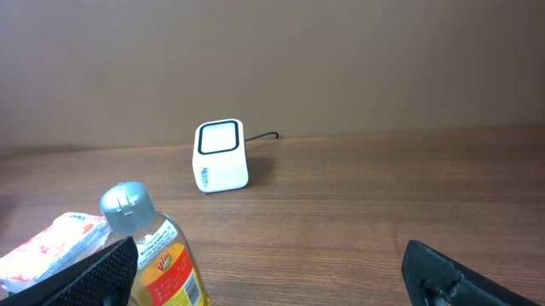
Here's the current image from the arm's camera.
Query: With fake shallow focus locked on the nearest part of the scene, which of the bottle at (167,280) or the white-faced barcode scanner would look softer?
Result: the white-faced barcode scanner
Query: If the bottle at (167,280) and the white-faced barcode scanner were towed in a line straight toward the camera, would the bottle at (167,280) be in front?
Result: yes
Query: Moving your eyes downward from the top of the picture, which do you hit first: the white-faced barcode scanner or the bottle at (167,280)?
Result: the white-faced barcode scanner
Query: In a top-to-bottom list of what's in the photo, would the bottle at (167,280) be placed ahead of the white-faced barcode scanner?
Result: no
